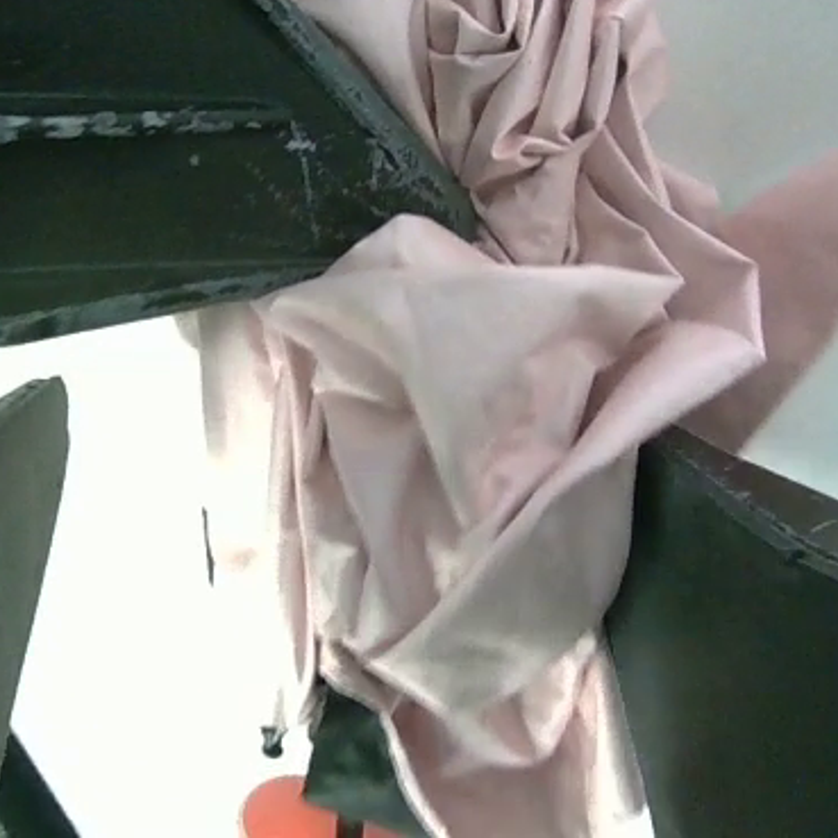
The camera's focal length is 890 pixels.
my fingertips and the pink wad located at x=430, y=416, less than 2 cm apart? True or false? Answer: false
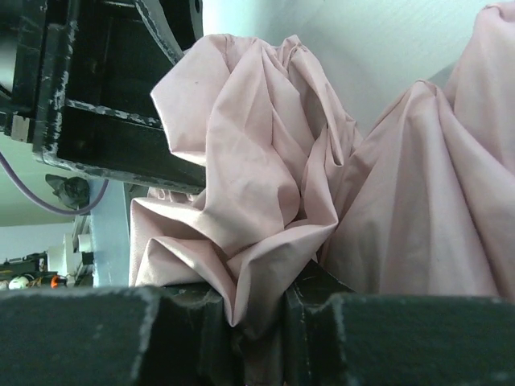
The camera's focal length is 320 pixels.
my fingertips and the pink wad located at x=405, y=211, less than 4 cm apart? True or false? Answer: false
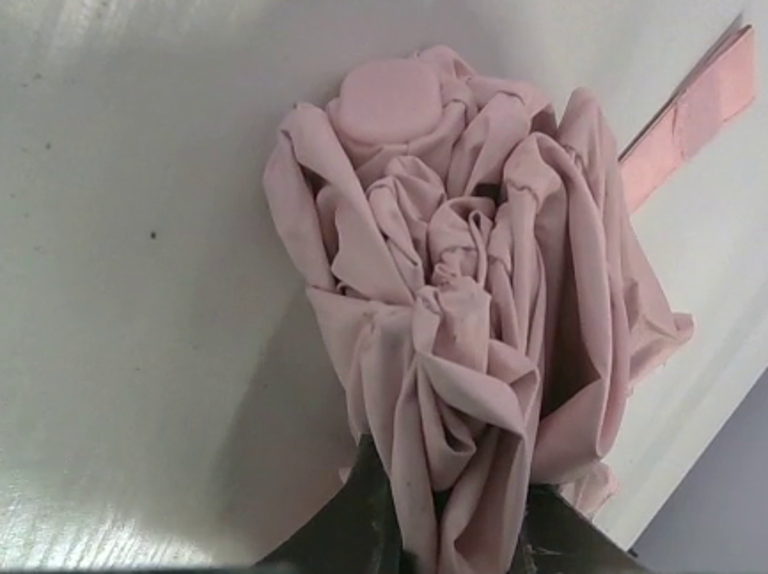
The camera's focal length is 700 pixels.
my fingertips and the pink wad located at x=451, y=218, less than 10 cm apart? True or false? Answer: true
